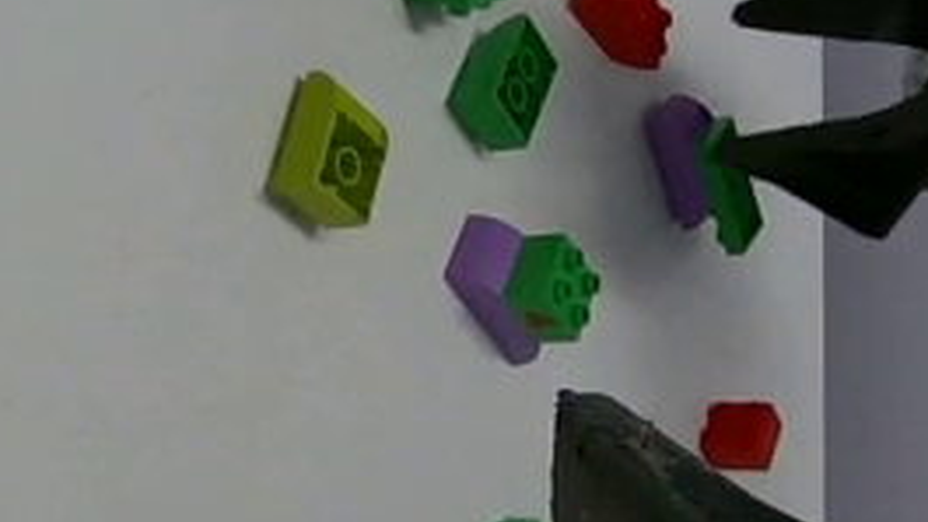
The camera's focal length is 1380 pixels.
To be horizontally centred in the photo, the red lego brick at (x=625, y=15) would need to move left.
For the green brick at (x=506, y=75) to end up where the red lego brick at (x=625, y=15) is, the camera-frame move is 70 mm right, 40 mm up and 85 mm forward.
